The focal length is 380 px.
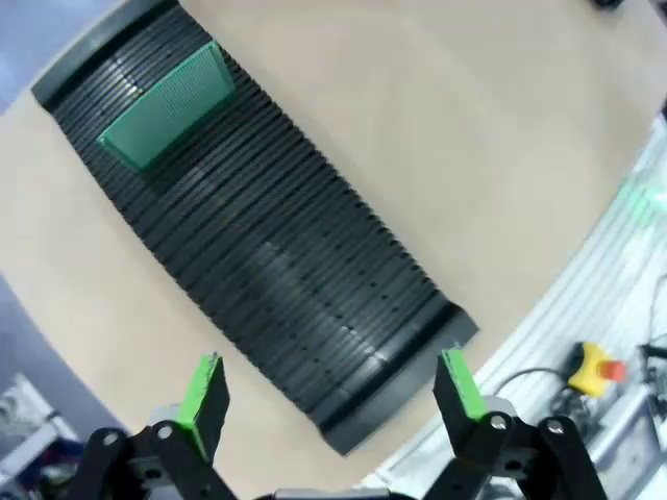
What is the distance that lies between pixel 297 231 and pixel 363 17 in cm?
26.1

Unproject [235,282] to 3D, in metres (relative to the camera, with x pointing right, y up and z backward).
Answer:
(-0.087, -0.024, -0.327)

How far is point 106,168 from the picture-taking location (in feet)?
1.014

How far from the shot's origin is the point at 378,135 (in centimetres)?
37.1

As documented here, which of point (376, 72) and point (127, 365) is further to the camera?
point (376, 72)

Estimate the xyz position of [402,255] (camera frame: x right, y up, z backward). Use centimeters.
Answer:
(6.5, 0.0, -34.9)

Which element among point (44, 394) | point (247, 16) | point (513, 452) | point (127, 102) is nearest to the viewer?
point (513, 452)

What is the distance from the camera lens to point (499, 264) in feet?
1.281

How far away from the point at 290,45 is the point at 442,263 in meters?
0.281

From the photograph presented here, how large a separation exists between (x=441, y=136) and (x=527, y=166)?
4.63 inches

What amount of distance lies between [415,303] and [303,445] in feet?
0.602

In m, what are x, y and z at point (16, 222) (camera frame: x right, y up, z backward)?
(-0.349, 0.037, -0.311)

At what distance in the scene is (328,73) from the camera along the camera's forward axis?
36.4 cm

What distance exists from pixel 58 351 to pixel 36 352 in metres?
1.161

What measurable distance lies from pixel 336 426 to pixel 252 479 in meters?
0.124

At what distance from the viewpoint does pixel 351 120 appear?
36.7cm

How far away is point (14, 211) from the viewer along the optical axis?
310 mm

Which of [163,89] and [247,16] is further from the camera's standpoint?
[247,16]

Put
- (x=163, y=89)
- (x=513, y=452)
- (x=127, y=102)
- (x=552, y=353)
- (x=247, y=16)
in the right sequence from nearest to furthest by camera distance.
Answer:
(x=513, y=452) → (x=163, y=89) → (x=127, y=102) → (x=247, y=16) → (x=552, y=353)

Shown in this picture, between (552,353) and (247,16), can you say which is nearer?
(247,16)

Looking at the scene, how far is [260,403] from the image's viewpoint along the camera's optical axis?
0.342m

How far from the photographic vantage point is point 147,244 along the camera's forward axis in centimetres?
31.8

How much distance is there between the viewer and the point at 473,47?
392 mm
